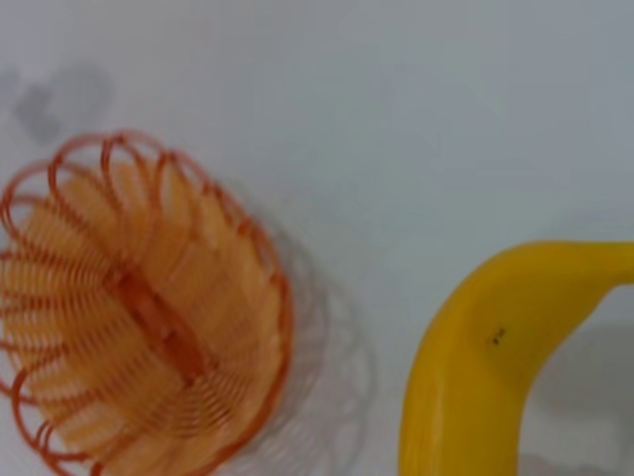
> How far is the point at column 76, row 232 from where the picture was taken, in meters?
About 0.315m.
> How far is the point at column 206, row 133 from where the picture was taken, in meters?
About 0.346m.
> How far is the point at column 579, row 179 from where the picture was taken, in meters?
About 0.280m.
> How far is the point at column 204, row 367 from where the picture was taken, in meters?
About 0.278m.
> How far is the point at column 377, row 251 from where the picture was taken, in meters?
About 0.288m.
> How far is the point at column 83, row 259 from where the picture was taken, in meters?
About 0.313m.
